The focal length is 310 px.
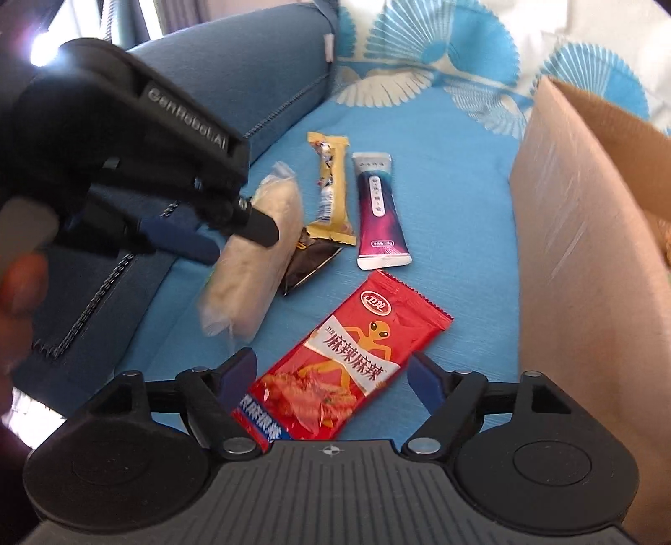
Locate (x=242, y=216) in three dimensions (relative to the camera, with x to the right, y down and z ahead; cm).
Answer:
(-4.0, -2.9, 13.6)

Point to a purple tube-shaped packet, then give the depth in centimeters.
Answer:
(380, 214), 24.9 centimeters

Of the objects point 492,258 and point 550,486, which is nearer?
point 550,486

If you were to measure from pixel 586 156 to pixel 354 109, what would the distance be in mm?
348

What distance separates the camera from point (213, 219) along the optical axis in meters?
0.13

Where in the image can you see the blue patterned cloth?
(440, 201)

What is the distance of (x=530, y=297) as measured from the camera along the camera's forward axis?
0.19m

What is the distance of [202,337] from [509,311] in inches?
8.56

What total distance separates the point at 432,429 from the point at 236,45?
1.215 feet

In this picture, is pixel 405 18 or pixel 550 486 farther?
pixel 405 18

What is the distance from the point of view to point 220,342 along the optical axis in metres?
0.20

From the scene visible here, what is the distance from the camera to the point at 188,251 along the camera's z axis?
0.559ft

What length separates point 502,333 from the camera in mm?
189

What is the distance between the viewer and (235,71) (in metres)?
0.26

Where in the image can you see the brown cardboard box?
[579,252]

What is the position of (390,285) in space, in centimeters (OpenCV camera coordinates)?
(3.9, 0.3, 20.7)

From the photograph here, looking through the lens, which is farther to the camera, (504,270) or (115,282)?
(504,270)

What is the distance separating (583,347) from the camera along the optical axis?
103 mm

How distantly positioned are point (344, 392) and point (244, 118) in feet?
0.95

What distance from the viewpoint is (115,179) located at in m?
0.09

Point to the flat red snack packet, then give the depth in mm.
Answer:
[350,363], 177 mm

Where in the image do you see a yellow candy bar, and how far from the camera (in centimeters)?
(331, 193), 24.0 centimeters
